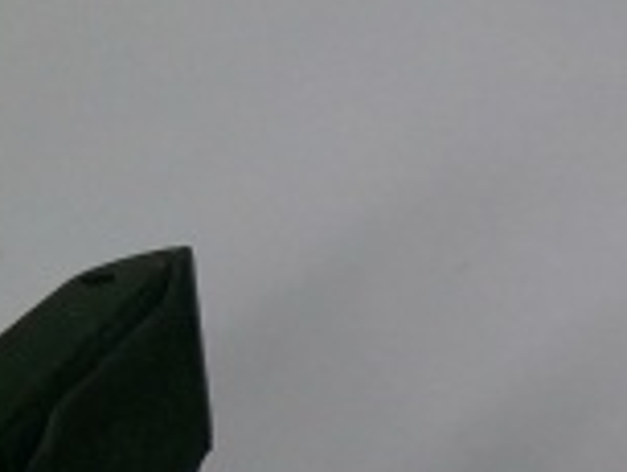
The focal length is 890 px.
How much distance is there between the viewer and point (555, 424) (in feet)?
0.68

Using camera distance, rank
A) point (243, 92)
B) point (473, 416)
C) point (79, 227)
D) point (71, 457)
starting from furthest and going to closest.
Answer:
point (243, 92), point (79, 227), point (473, 416), point (71, 457)

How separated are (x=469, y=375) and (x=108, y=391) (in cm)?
14.3

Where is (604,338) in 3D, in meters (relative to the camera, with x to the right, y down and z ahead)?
(0.074, 0.026, 0.218)

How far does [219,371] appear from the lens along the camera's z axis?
0.703 ft

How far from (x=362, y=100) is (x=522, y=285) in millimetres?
71

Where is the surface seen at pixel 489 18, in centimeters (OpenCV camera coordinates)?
(5.5, -6.7, 27.5)

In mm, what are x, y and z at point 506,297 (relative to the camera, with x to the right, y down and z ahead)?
(49, 16, 224)

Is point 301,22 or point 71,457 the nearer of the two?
point 71,457

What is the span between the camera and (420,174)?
0.800 ft

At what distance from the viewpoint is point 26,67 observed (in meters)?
0.26

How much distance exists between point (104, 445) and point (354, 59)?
19.8cm

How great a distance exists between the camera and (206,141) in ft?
0.82

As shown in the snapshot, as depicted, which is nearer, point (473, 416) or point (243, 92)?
point (473, 416)

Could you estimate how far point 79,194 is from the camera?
0.787 ft

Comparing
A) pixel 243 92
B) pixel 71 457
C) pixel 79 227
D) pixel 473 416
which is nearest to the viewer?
pixel 71 457

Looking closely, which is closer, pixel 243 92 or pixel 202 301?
pixel 202 301

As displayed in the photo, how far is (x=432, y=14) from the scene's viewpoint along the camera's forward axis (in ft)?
0.90

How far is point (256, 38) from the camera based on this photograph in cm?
26.8

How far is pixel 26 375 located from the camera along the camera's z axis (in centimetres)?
7.8

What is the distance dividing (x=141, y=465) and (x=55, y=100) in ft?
0.60

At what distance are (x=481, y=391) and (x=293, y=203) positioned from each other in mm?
70

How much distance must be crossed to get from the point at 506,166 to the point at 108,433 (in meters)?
0.18
